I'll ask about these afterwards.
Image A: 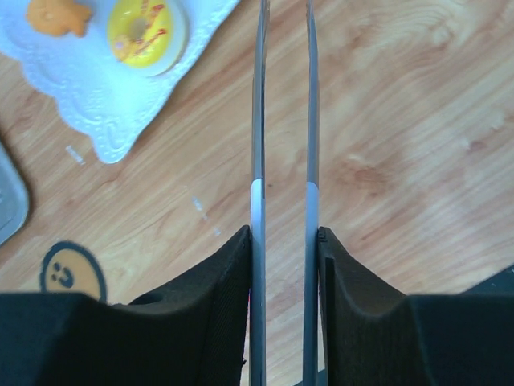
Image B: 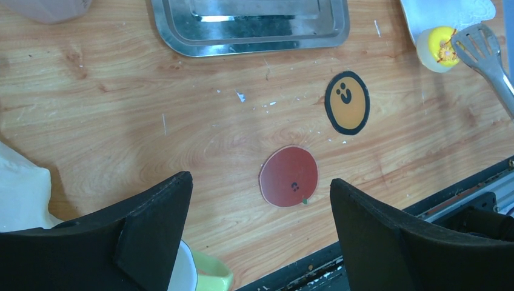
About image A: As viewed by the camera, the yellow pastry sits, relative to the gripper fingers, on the left.
